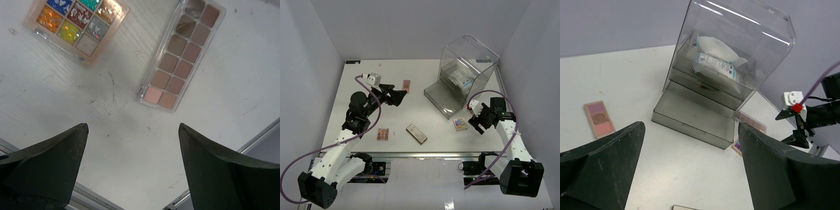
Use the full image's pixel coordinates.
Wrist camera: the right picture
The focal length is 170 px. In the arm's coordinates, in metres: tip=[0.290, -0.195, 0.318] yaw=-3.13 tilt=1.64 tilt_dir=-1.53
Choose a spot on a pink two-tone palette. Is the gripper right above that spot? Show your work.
Pink two-tone palette: at (599, 118)
Spot straight below the gripper: (644, 208)
Offset right in the image ≈ -0.155 m
Offset up in the image ≈ 0.187 m
Image right, in the arm's axes = (cos(yaw), sin(yaw)) = (cos(-3.13), sin(-3.13)) = (-1.000, -0.012)
Image up, in the arm's axes = (-sin(yaw), cos(yaw)) = (0.012, -1.000)
Move = offset right × image right + offset up × image up = -0.155 × (-1.000, -0.012) + 0.187 × (0.012, -1.000) = (0.157, -0.185) m
Goal = tip + move = (0.290, -0.195) + (0.157, -0.185) = (0.447, -0.380) m
Length of the move = √(0.157² + (-0.185)²) = 0.243 m
Lined up (within 0.02 m)? 0.243 ≥ 0.02, so no
